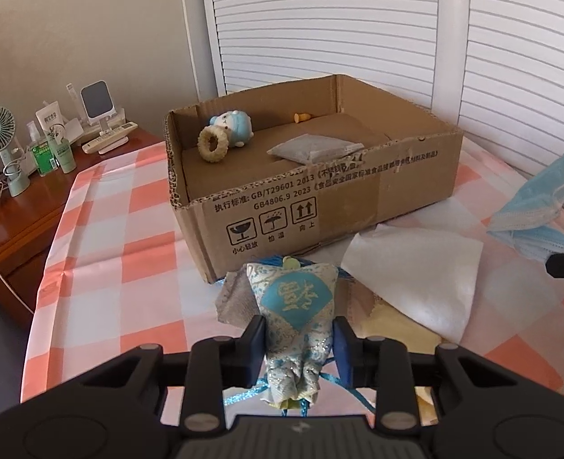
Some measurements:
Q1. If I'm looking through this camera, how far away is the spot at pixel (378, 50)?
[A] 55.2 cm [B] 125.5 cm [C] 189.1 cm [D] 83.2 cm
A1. A

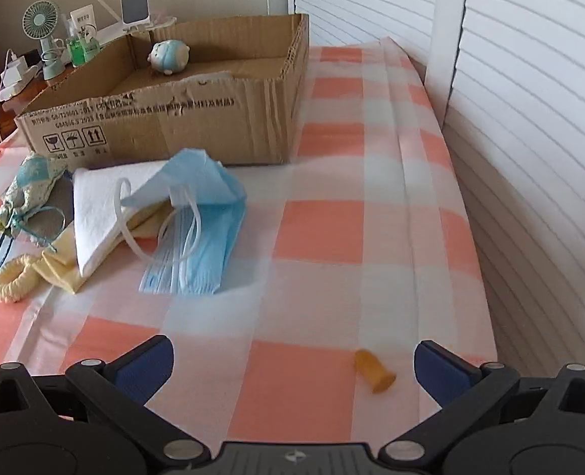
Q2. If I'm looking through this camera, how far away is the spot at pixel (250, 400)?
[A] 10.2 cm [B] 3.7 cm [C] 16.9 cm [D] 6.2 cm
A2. C

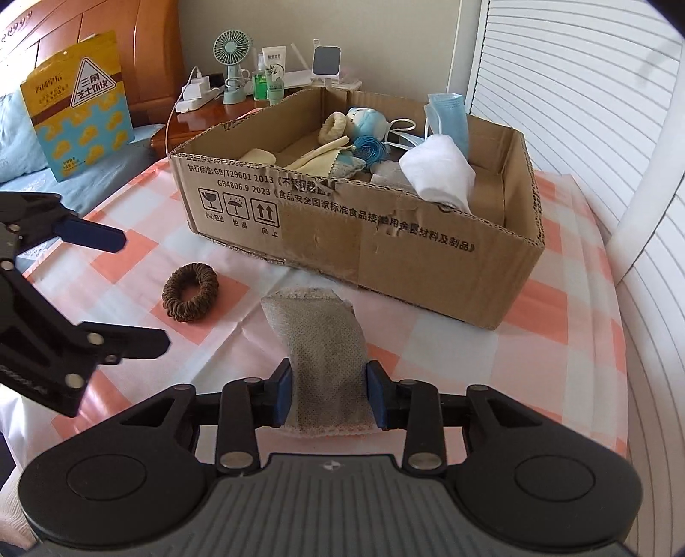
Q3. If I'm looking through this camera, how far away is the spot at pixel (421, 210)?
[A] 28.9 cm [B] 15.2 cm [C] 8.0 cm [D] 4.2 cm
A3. B

